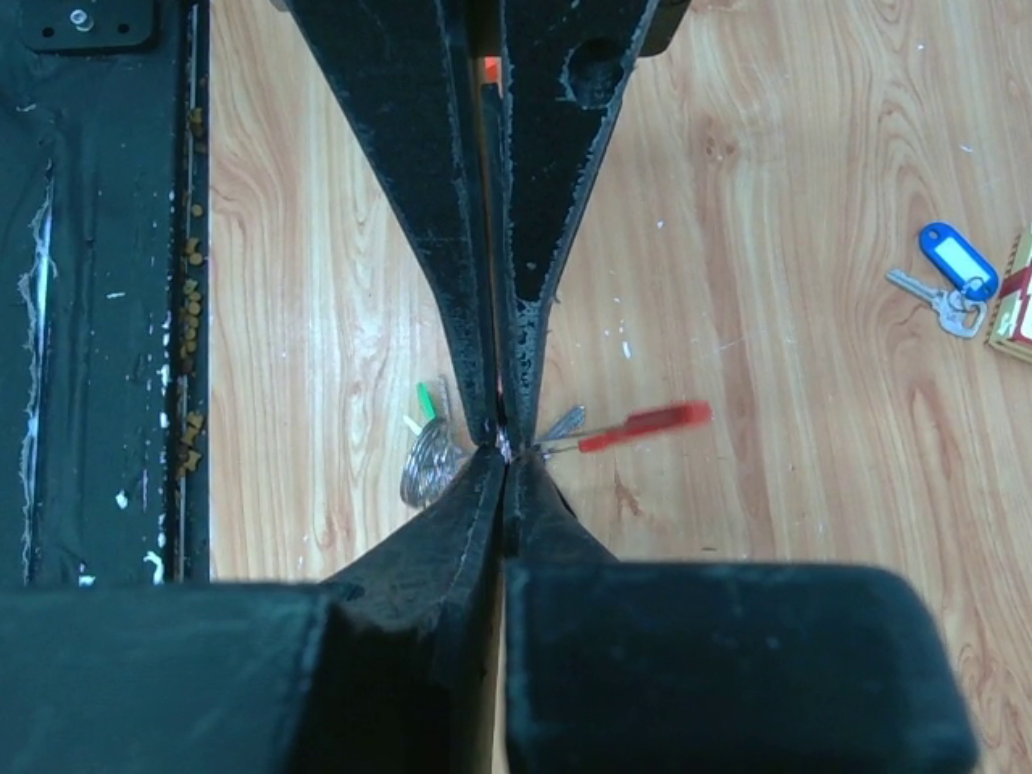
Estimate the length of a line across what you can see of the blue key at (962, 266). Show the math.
Physical size ≈ 4.8 cm
Opposite edges: (924, 228), (991, 295)
Apparent size = √((991 − 924)² + (295 − 228)²) = 95 px
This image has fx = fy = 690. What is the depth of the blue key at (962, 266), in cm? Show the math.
Depth = focal length × physical size / apparent size = 690 × 4.8 / 95 = 34.9 cm
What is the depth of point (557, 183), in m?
0.10
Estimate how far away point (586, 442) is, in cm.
34.3
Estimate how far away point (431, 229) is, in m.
0.10
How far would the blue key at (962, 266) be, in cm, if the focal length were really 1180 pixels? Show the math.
Depth = focal length × physical size / apparent size = 1180 × 4.8 / 95 = 59.6 cm
